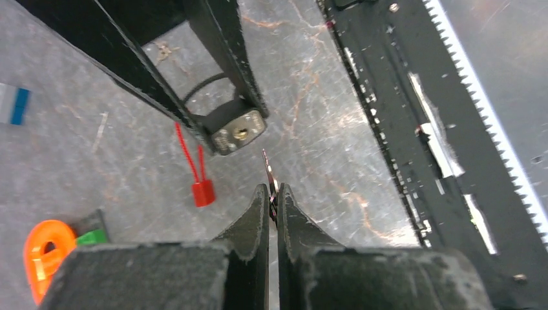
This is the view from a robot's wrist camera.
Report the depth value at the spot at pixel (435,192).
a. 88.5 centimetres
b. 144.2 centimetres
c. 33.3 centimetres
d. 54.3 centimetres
c
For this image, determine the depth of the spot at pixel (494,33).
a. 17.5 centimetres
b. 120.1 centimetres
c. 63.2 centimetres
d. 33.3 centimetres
d
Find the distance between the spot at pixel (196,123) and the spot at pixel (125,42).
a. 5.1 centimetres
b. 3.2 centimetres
a
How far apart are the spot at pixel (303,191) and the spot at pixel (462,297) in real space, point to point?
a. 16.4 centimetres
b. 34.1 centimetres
b
